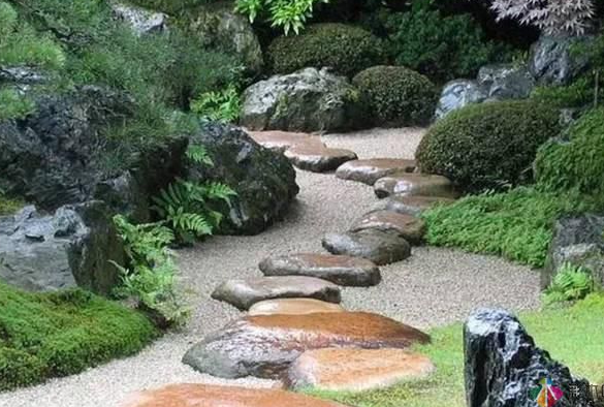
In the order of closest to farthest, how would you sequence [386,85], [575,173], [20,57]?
[20,57], [575,173], [386,85]

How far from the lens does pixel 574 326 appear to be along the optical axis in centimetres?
656

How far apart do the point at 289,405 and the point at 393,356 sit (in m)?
1.13

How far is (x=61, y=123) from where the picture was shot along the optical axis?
8.39 m

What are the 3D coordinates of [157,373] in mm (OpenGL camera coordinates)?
(-797, -936, -6122)

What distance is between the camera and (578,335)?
20.3ft

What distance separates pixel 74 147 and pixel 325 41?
7.62 metres

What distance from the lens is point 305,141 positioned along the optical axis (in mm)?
13309

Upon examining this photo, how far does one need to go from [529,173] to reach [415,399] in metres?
6.48

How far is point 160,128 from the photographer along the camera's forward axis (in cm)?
771

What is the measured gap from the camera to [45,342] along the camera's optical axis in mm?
6140

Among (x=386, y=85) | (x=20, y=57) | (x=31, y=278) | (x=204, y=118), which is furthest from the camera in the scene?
(x=386, y=85)

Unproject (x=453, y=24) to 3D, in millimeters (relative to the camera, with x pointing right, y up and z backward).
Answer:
(2160, 2549, -15821)

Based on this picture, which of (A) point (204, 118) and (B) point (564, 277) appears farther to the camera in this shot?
(A) point (204, 118)

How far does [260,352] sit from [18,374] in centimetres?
129

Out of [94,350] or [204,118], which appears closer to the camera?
[94,350]

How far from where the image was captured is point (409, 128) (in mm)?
14705

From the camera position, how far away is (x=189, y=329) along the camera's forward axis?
7248mm

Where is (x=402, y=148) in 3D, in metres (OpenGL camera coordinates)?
(1.22, 0.67, -13.58)

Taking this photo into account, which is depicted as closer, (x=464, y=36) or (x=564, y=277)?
(x=564, y=277)

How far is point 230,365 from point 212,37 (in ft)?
32.4

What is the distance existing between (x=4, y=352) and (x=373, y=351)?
197 cm

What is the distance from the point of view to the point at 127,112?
325 inches
